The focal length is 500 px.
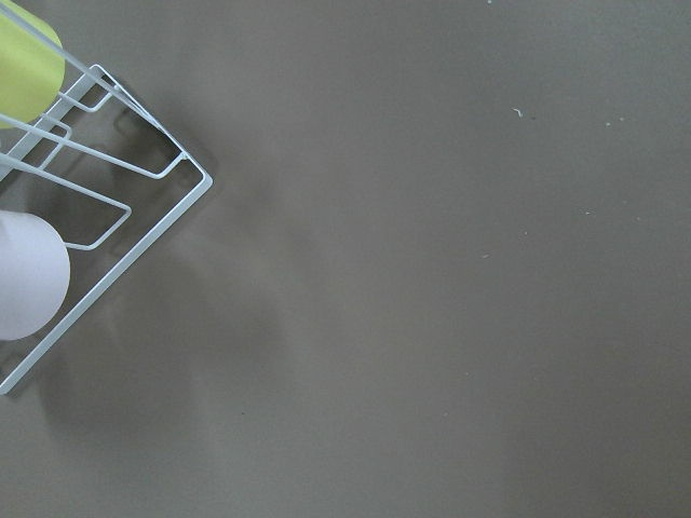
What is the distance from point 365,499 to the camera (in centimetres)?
33.6

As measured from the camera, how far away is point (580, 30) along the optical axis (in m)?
0.35

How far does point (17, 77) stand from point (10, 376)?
8.53 inches

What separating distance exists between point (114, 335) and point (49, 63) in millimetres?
186

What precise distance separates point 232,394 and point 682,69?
1.263 feet

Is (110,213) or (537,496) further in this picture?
(110,213)

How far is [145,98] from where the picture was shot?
0.39 meters

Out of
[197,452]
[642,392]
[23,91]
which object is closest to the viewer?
[23,91]

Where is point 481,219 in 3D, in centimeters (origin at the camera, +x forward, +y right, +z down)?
(34.8, 9.3, -2.9)

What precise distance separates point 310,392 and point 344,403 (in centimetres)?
2.5

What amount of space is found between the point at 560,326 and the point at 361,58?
236mm

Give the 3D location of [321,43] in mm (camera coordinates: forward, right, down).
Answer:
(374, -18, -163)

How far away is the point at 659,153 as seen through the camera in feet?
1.11

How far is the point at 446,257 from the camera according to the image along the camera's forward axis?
0.35 metres

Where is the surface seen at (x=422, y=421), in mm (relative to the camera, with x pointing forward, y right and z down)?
(338, 51, 107)

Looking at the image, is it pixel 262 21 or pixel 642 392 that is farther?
pixel 262 21

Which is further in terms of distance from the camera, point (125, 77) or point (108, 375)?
point (125, 77)

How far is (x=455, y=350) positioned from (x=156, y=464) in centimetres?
22.5

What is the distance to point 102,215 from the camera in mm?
377

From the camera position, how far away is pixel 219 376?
35.6 centimetres

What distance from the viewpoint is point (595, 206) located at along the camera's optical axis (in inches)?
13.39

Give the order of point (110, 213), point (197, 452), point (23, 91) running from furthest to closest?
1. point (110, 213)
2. point (197, 452)
3. point (23, 91)

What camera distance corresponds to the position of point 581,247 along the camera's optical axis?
1.110 ft
